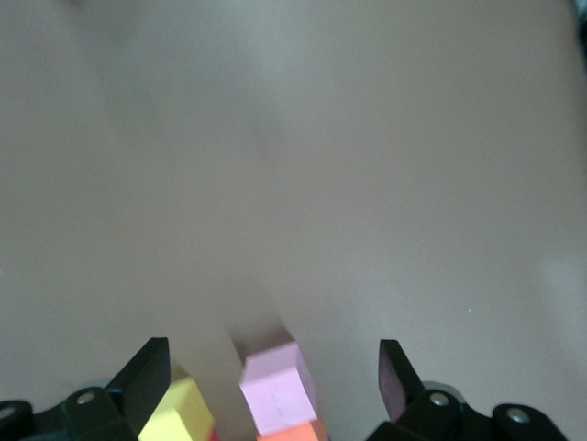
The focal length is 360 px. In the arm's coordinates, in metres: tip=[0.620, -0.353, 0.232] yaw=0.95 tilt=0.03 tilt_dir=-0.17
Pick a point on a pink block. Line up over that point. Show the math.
Pink block: at (278, 388)
Spot straight below the gripper: (285, 255)
Offset right in the image ≈ -0.008 m
Offset up in the image ≈ -0.123 m
Image right, in the arm's axes = (cos(yaw), sin(yaw)) = (cos(0.95), sin(0.95)) = (0.582, 0.813)
Image up, in the arm's axes = (-sin(yaw), cos(yaw)) = (-0.813, 0.582)
Move = offset right × image right + offset up × image up = -0.008 × (0.582, 0.813) + (-0.123) × (-0.813, 0.582) = (0.095, -0.078) m
New position = tip + move = (0.620, -0.353) + (0.095, -0.078) = (0.715, -0.431) m
Length of the move = √(0.095² + (-0.078)²) = 0.123 m
Lined up to begin with (within 0.02 m)? 0.123 ≥ 0.02, so no
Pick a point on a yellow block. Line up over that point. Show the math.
Yellow block: at (182, 417)
Spot straight below the gripper: (285, 255)
Offset right in the image ≈ -0.111 m
Offset up in the image ≈ -0.159 m
Image right, in the arm's axes = (cos(yaw), sin(yaw)) = (cos(0.95), sin(0.95)) = (0.582, 0.813)
Image up, in the arm's axes = (-sin(yaw), cos(yaw)) = (-0.813, 0.582)
Move = offset right × image right + offset up × image up = -0.111 × (0.582, 0.813) + (-0.159) × (-0.813, 0.582) = (0.065, -0.183) m
New position = tip + move = (0.620, -0.353) + (0.065, -0.183) = (0.685, -0.536) m
Length of the move = √(0.065² + (-0.183)²) = 0.194 m
Lined up to begin with (within 0.02 m)? 0.194 ≥ 0.02, so no
